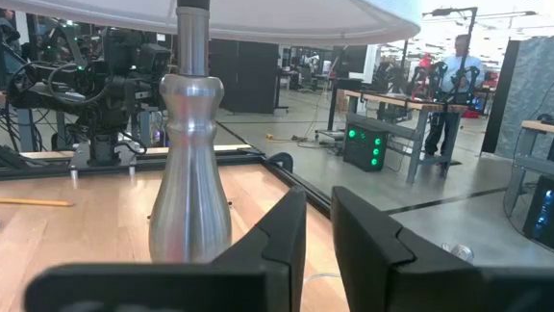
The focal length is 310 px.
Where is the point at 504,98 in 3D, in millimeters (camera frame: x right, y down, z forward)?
(2652, -666, 3506)

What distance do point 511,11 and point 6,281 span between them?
5.383 m

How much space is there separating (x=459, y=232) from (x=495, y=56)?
3193 mm

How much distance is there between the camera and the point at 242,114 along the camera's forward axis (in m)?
4.687

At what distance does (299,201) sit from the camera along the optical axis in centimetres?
9.2

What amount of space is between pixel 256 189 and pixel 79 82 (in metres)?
0.408

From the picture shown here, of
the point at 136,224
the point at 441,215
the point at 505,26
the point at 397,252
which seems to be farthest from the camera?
the point at 505,26

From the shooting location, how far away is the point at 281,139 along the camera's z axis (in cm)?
399.4

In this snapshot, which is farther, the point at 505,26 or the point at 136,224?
the point at 505,26

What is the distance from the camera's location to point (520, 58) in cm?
335.2

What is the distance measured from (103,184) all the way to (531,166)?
116.27 inches

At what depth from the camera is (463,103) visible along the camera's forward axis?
335.0cm

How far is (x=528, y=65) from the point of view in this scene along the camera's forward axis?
3256 millimetres

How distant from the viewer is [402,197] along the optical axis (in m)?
2.762

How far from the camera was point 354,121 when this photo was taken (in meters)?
3.771

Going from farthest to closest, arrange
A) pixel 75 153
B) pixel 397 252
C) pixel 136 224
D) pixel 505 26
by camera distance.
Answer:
1. pixel 505 26
2. pixel 75 153
3. pixel 136 224
4. pixel 397 252

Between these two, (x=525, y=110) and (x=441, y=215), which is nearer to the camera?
(x=441, y=215)

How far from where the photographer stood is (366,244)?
73 mm

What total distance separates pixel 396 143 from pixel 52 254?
12.742ft

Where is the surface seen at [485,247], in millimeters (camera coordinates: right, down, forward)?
(1442, 636, 2093)

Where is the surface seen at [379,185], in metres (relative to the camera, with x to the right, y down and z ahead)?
(1.009, 0.288, 3.032)

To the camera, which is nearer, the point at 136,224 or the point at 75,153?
the point at 136,224

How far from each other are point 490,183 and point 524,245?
53.02 inches
